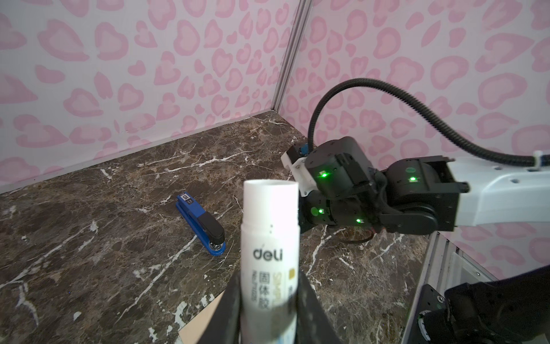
- From the camera's point of view, is point x=356, y=309 more than 0.21 metres away?
[A] No [B] Yes
- [B]
- Which one is less deep in the scene, point x=179, y=173 or point x=390, y=109?
[A] point x=390, y=109 [B] point x=179, y=173
- [B]
- Tell me the distance from the camera to the white glue stick at x=269, y=226.
[A] 0.073 metres [B] 0.176 metres [C] 0.047 metres [D] 0.113 metres
- [A]
- Which is closer to where the photo was taken from, point x=55, y=300 or point x=55, y=87?
[A] point x=55, y=300 [B] point x=55, y=87
- [A]
- Which of these is closer to the viewer: point x=222, y=75 or point x=53, y=75?
[A] point x=53, y=75 [B] point x=222, y=75
- [A]
- What distance is there between the white glue stick at x=269, y=226 and point x=179, y=173?
[A] 0.334 metres [B] 0.732 metres [C] 0.226 metres [D] 0.495 metres
- [D]
- What's the distance between point x=55, y=300 and point x=356, y=309?
[A] 2.041 metres [B] 1.044 metres [C] 0.534 metres
- [C]
